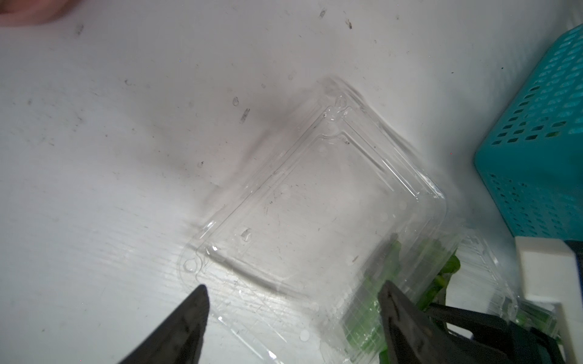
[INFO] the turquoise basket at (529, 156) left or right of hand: right
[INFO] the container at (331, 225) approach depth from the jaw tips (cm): 8.2
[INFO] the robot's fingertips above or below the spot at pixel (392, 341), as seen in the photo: above
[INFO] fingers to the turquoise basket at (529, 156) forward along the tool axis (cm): 10.8
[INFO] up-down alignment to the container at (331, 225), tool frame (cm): 2.9 down
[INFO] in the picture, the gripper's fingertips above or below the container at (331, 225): below
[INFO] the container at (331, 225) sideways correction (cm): 3.6 to the right
